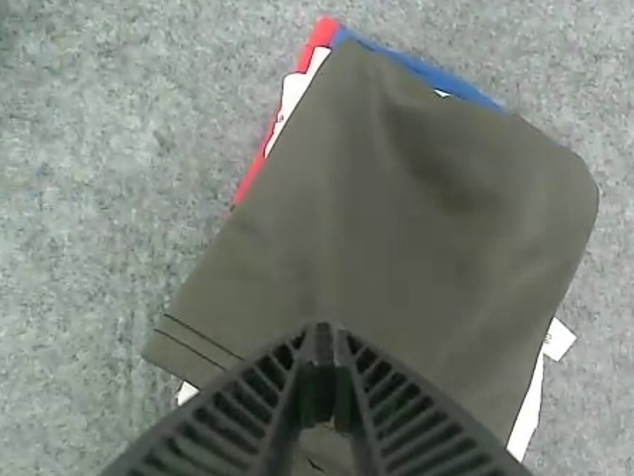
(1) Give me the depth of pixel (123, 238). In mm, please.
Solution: around 308 mm
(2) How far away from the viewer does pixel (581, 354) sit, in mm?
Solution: around 357 mm
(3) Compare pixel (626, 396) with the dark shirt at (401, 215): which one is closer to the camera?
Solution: the dark shirt at (401, 215)
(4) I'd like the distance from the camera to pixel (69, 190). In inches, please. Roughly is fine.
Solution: around 12 in
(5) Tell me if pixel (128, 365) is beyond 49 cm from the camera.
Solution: no
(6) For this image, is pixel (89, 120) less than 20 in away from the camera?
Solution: yes
